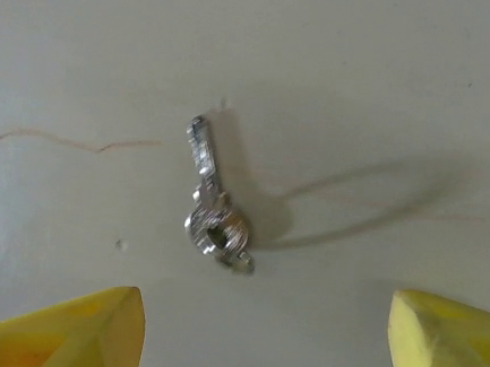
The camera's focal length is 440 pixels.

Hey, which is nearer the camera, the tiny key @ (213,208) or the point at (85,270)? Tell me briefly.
Closer: the tiny key @ (213,208)
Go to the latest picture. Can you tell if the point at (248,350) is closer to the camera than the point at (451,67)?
No
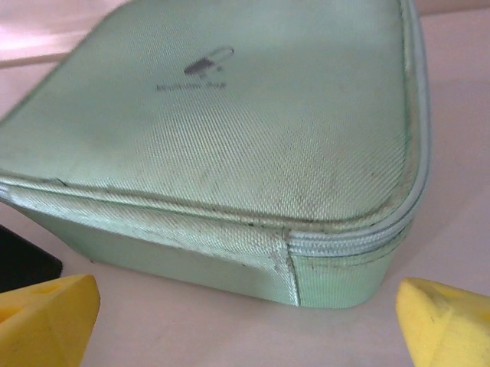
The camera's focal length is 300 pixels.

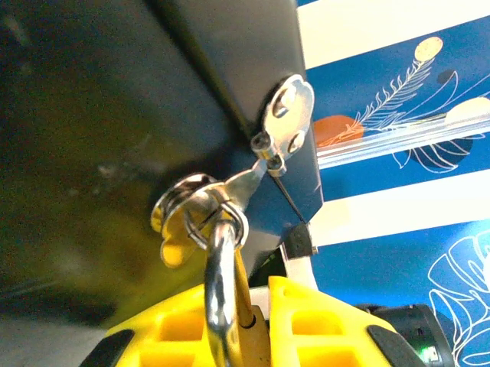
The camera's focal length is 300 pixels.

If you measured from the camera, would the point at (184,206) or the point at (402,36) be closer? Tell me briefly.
the point at (184,206)
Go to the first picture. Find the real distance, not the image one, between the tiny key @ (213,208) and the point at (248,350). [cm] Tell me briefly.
4.2 cm
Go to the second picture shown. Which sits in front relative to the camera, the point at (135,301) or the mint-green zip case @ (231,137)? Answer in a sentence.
The mint-green zip case @ (231,137) is in front.
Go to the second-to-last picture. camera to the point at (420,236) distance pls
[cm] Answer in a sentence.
It's 19.4 cm away.
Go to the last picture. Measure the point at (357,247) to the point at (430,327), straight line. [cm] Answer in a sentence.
They're about 48.0 cm apart.
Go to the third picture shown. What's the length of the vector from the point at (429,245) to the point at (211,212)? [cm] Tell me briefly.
Just about 70.0 cm.
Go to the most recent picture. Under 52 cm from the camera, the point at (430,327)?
Yes
